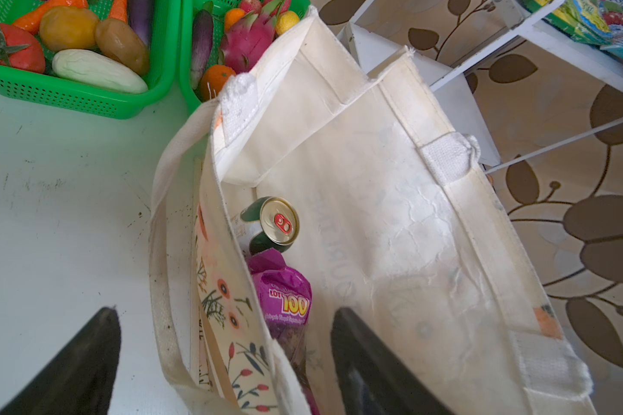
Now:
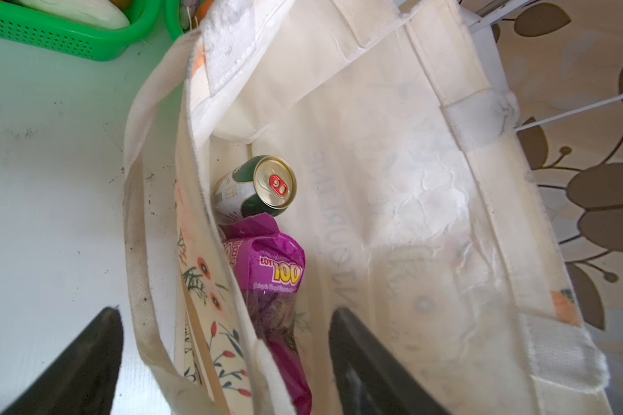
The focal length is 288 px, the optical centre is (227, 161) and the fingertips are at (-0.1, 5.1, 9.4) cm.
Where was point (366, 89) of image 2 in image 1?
[353, 136]
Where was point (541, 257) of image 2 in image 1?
[520, 276]
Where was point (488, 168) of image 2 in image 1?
[463, 199]
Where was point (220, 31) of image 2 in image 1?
[233, 100]
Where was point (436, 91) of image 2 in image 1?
[409, 136]
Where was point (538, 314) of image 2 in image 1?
[525, 330]
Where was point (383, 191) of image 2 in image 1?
[377, 225]
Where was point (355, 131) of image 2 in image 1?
[347, 172]
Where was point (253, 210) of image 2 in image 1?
[261, 247]
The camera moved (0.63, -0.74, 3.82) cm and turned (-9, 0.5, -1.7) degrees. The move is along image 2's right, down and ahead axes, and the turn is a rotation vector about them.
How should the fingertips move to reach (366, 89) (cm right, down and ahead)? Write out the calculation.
Same point in image 1: (353, 136)
Lens distortion: small, but non-square pixels can throw off triangulation
Estimated depth ≈ 25.3 cm
Right of the camera ≈ 12.3 cm
Down from the camera ≈ -5.9 cm
Offset = (right, down, depth) − fingertips = (12.3, -5.9, 25.3) − (-0.1, 5.1, 9.4) = (12.4, -11.0, 15.9) cm
Between the fingers? no
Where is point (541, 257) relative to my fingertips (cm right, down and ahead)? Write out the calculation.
Same point in image 1: (520, 276)
Lens distortion: small
Without the rotation = (520, 276) rotated by (9, -0.5, 1.7) degrees = (498, 233)
Shift in x = 498 − 541 = -43 px
Pixels from centre = 498 − 227 = 271 px
Depth = (focal length × move right − pixels from centre × move ahead) ÷ shift = (288 × 0.63 − 271 × 3.82) ÷ (-43) = (181.44 − 1035.22) ÷ (-43) = -853.78 ÷ (-43) = 19.9 cm
Right of the camera ≈ 21.8 cm
Down from the camera ≈ 6.3 cm
Offset = (right, down, depth) − fingertips = (21.8, 6.3, 19.9) − (-0.1, 5.1, 9.4) = (21.9, 1.2, 10.5) cm
Between the fingers? no
